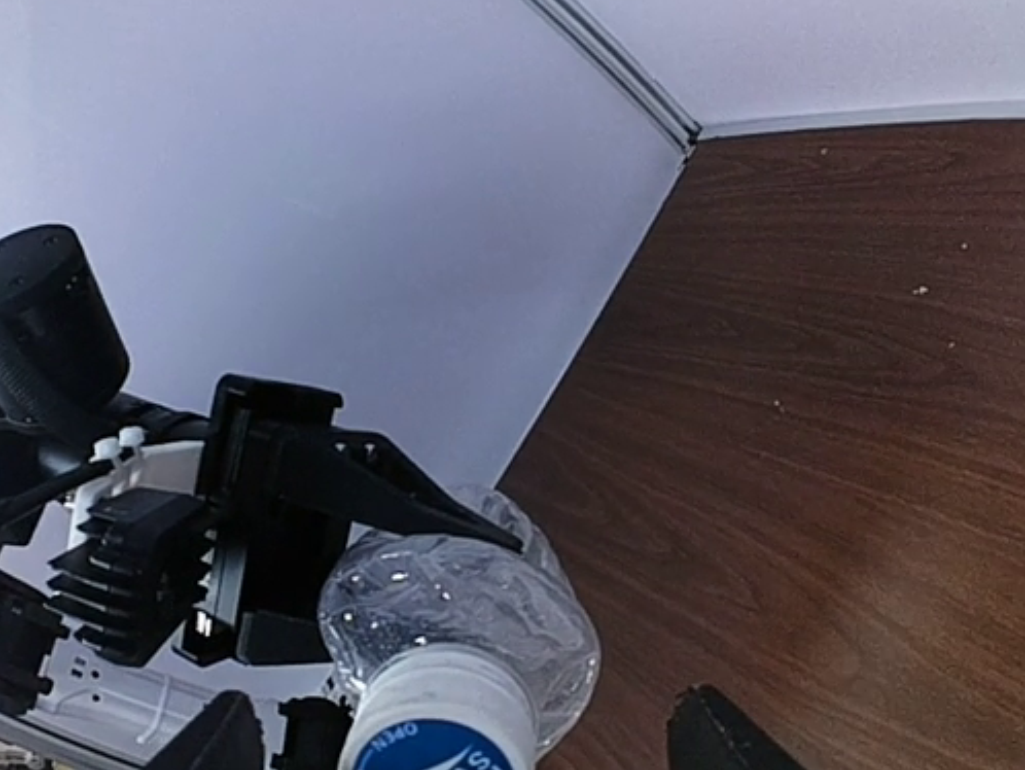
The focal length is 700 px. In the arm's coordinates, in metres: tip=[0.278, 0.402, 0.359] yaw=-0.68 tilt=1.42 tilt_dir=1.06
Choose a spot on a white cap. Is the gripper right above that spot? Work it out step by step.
White cap: pixel (435, 756)
Spot straight below the gripper: (495, 741)
Offset right in the picture ≈ -0.009 m
Offset up in the picture ≈ -0.001 m
Picture right, in the arm's axes = (cos(yaw), sin(yaw)) = (cos(-0.68), sin(-0.68)) = (0.778, -0.629)
Picture up, in the arm's axes = (-sin(yaw), cos(yaw)) = (0.629, 0.778)
Move = offset right × picture right + offset up × picture up = -0.009 × (0.778, -0.629) + (-0.001) × (0.629, 0.778) = (-0.008, 0.005) m
Goal = tip + move = (0.278, 0.402) + (-0.008, 0.005) = (0.270, 0.407) m
Distance to move = √((-0.008)² + 0.005²) = 0.009 m
Lined up (within 0.02 m)? 0.009 < 0.02, so yes
